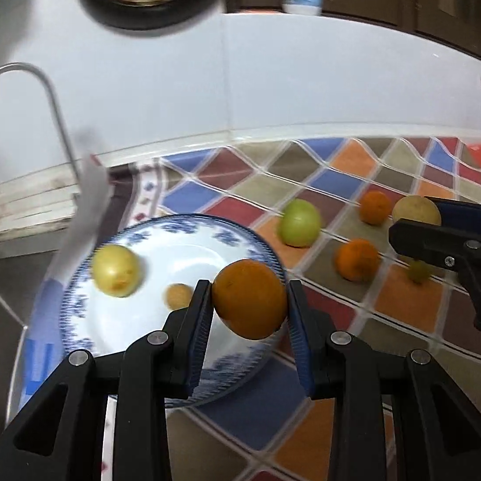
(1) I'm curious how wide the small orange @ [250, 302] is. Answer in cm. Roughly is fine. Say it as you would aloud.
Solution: three centimetres
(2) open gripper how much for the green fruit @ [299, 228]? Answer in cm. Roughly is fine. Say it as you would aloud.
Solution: four centimetres
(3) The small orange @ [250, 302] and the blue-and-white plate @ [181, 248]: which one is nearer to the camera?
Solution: the small orange
